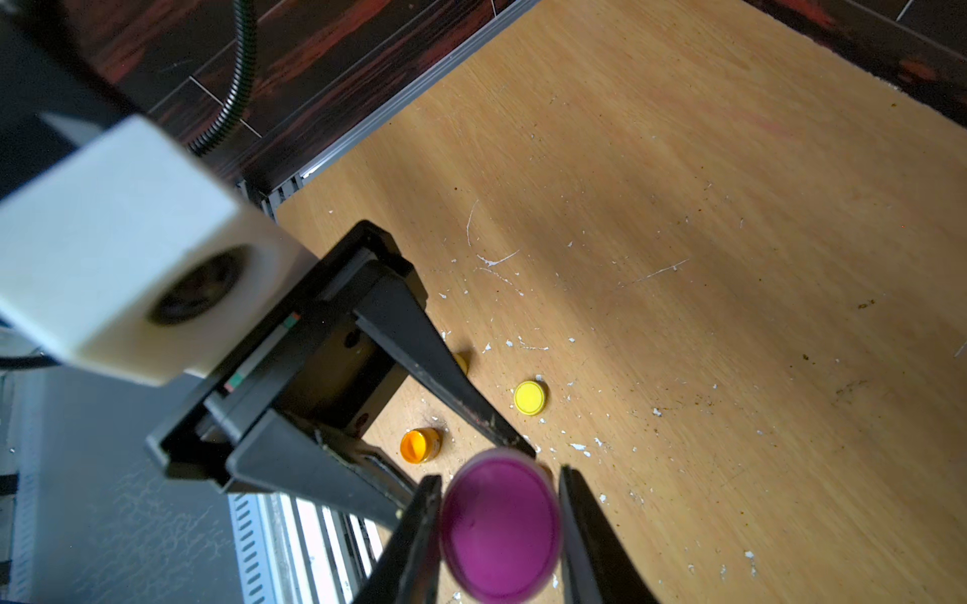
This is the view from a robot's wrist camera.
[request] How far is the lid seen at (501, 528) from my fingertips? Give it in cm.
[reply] 1.4 cm
